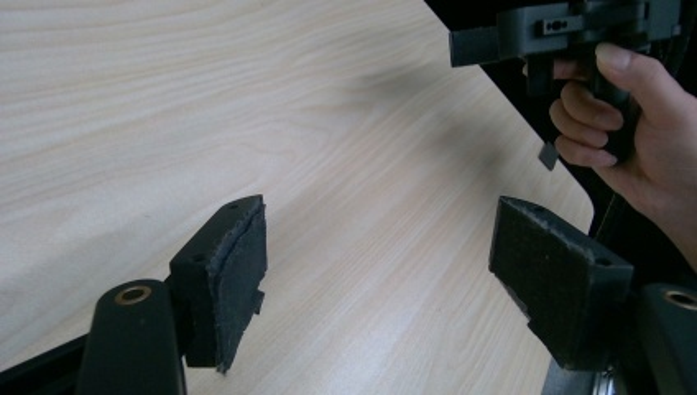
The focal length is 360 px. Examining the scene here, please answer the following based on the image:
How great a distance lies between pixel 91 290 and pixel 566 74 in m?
0.325

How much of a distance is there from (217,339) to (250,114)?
0.598 feet

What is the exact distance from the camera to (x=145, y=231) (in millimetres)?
165

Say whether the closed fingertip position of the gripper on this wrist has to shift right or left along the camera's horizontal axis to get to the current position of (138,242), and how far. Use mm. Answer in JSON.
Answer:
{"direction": "left", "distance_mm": 105}

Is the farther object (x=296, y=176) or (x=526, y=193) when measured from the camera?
(x=526, y=193)

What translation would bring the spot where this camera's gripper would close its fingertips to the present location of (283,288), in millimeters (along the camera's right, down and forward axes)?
(-43, 40, 72)

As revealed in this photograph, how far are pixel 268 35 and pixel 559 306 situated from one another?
0.855ft

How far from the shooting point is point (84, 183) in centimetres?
16.1

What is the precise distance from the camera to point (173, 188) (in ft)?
0.590

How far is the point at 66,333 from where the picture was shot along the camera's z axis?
0.135m

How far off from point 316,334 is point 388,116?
0.184 metres

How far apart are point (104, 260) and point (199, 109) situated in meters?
0.098

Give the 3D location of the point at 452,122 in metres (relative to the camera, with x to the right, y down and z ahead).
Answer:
(0.099, -0.072, 0.340)

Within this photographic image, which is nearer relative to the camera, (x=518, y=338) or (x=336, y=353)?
(x=336, y=353)

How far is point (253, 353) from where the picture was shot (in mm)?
165

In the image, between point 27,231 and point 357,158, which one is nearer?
point 27,231

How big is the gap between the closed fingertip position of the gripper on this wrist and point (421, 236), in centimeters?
14.6

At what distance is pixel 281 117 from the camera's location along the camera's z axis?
0.774 feet

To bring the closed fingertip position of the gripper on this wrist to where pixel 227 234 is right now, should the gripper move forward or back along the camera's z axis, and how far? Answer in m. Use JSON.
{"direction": "back", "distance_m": 0.044}

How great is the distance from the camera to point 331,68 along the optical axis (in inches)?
11.19

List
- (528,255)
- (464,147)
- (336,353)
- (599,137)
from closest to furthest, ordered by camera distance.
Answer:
(528,255), (336,353), (599,137), (464,147)

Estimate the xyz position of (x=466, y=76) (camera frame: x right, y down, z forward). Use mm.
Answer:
(131, -135, 397)

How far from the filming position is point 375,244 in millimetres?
229

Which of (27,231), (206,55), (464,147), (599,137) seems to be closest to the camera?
(27,231)

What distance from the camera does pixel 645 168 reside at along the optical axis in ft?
0.824

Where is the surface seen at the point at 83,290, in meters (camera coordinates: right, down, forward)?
(-0.108, 0.037, 0.143)
